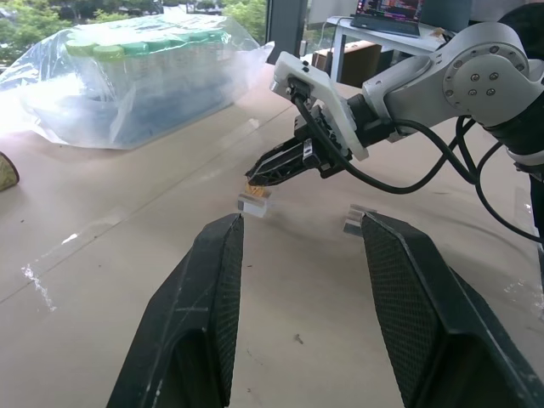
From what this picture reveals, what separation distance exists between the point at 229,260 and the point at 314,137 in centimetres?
23.2

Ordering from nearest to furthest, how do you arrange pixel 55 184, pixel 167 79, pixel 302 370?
pixel 302 370, pixel 55 184, pixel 167 79

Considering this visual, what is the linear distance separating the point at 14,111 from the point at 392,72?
44.0 centimetres

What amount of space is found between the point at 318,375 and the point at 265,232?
0.14 meters

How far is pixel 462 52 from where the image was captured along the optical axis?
0.23 m

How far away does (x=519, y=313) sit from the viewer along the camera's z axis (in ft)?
0.92

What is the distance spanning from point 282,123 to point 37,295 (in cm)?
39.9

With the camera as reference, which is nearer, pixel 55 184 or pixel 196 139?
pixel 55 184

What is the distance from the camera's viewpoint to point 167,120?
0.49 meters

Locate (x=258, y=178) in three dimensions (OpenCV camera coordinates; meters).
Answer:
(-0.013, -0.027, 0.344)

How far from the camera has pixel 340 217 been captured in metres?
0.36

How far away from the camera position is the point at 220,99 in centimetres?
56.3

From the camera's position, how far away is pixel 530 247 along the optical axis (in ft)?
1.13

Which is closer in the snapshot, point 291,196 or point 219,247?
point 219,247

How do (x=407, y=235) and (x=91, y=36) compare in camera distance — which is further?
(x=91, y=36)

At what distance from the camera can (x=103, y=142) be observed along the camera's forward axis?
42.6 centimetres

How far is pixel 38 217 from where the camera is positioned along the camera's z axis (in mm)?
326

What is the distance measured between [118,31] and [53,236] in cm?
28.8

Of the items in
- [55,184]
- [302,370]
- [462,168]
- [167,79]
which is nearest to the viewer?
[302,370]

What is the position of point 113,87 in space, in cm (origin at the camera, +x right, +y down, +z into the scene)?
(-19.3, -14.5, 40.8)

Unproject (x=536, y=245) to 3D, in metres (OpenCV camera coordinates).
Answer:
(0.280, 0.042, 0.348)

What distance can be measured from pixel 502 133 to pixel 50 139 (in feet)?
1.63

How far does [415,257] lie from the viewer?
70 mm
